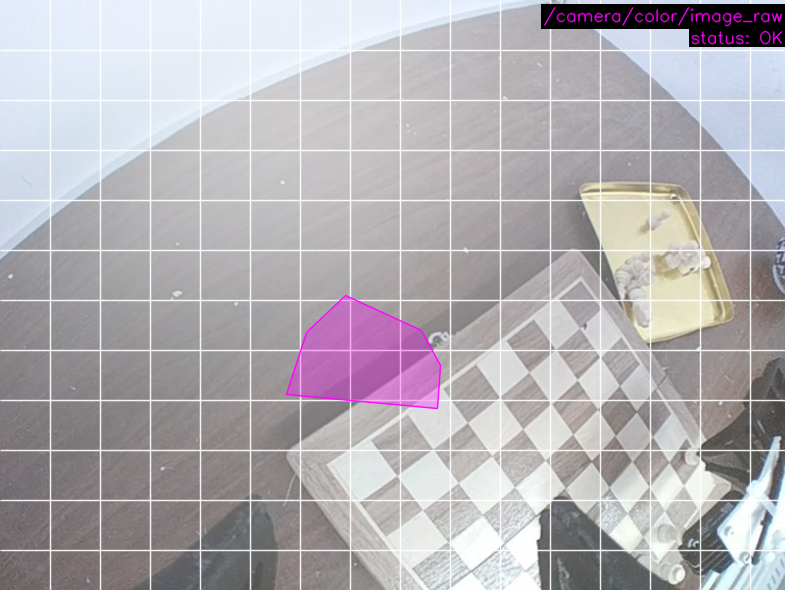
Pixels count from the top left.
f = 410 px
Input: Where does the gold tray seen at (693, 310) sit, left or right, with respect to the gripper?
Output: right
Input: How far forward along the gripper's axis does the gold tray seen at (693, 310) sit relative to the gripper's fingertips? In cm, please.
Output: 27.9
